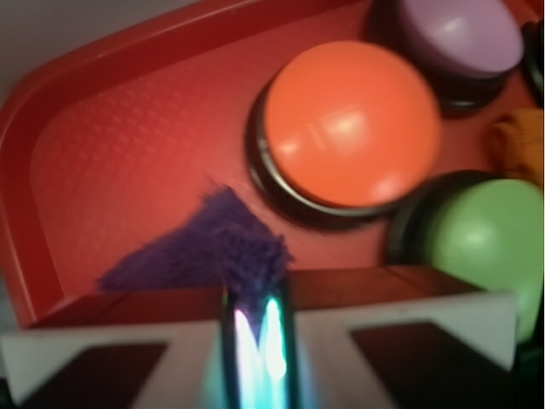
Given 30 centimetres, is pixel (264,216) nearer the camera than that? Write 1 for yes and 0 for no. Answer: 1
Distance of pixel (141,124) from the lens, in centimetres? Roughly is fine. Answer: Somewhere near 14 centimetres.
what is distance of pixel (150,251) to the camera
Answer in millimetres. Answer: It's about 130 millimetres away.
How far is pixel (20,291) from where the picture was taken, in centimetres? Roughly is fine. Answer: The camera is 12 centimetres from pixel (20,291).
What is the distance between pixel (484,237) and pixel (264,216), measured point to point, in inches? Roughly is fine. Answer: It comes to 4 inches.
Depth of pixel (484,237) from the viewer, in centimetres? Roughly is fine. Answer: About 11 centimetres.
